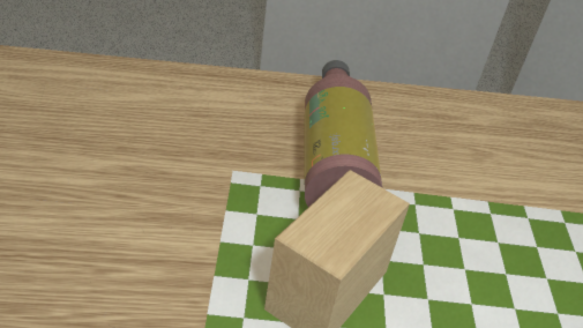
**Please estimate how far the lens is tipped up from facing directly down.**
49°

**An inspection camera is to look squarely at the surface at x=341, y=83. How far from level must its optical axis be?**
85°

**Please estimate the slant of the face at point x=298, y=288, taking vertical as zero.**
0°

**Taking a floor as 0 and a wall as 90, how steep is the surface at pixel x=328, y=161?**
32°

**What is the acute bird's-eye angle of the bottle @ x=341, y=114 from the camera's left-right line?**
89°

